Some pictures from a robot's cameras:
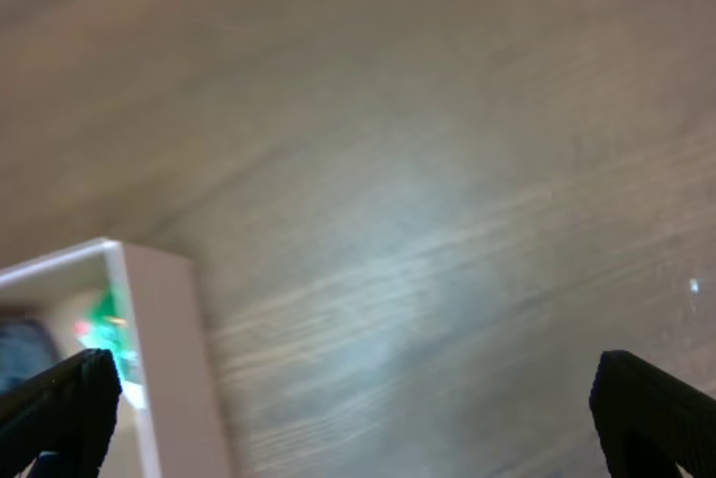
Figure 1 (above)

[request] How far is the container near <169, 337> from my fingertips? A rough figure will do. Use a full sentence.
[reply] The straight-line distance between the gripper tips and the container near <169, 337> is 284 mm.
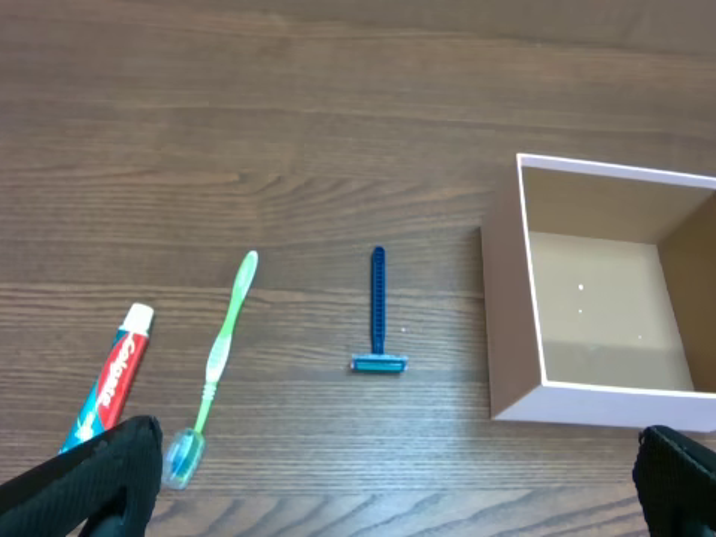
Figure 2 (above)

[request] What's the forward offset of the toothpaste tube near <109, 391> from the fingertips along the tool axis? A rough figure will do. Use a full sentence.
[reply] The gripper's remaining advance to be level with the toothpaste tube near <109, 391> is 192 mm.
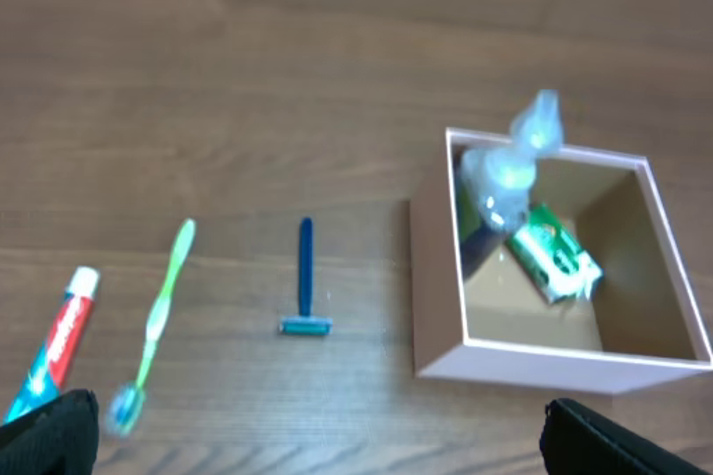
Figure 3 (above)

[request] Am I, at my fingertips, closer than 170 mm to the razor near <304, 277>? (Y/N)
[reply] N.
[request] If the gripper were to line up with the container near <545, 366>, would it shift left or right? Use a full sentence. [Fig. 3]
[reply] With respect to the fingers, the container near <545, 366> is located on the right.
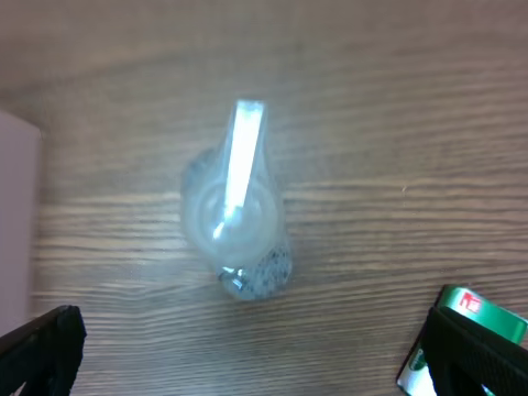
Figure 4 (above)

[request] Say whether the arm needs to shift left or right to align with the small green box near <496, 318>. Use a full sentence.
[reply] For alignment with the small green box near <496, 318>, the direction of travel is right.
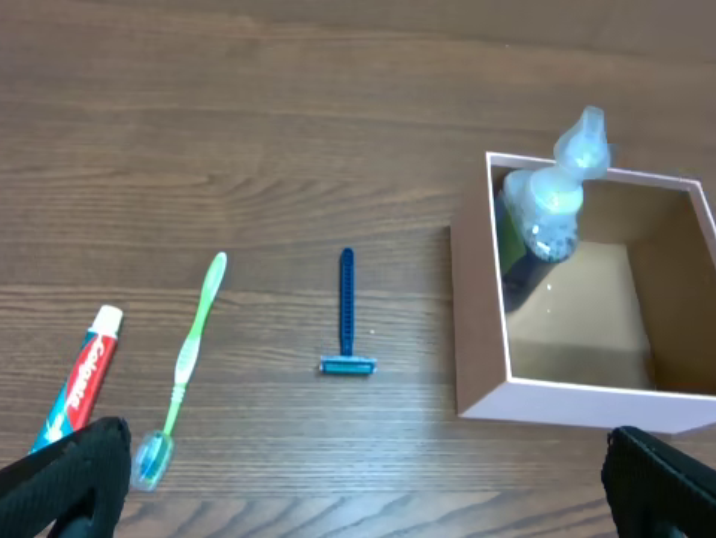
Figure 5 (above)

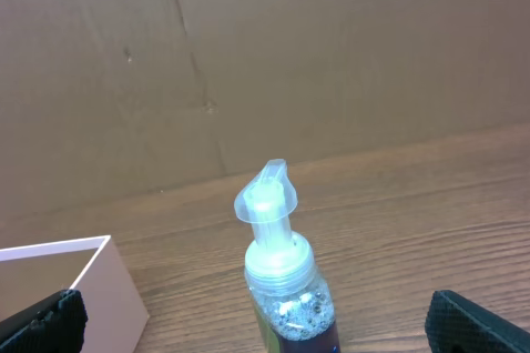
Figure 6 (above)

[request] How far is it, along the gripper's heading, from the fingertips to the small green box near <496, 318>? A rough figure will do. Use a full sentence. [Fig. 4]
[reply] Moving straight along its axis, the tool tip reaches the level of the small green box near <496, 318> after 119 mm.
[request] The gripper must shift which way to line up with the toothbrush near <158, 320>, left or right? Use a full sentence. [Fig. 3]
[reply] To grasp the toothbrush near <158, 320>, the jaws have to slide left.
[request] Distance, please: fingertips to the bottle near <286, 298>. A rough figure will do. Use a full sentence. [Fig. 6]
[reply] Measured from the fingertips, the bottle near <286, 298> is 109 mm away.
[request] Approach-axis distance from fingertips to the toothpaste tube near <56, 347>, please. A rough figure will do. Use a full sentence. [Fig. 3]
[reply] Along the tool axis, the toothpaste tube near <56, 347> sits beyond the tool tip by 203 mm.
